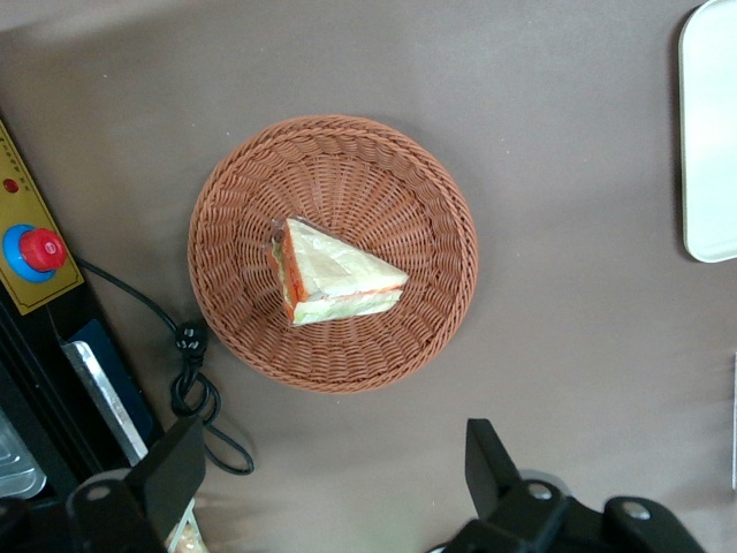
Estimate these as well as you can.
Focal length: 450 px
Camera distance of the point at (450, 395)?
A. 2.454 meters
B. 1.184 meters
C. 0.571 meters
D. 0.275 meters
C
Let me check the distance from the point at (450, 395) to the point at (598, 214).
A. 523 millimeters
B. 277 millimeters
B
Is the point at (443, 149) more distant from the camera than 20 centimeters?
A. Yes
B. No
A
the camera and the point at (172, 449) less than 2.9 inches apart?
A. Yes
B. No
B
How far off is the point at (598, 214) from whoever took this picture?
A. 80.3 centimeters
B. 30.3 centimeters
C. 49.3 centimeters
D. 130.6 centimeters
C
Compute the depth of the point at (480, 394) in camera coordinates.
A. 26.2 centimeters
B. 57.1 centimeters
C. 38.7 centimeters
B
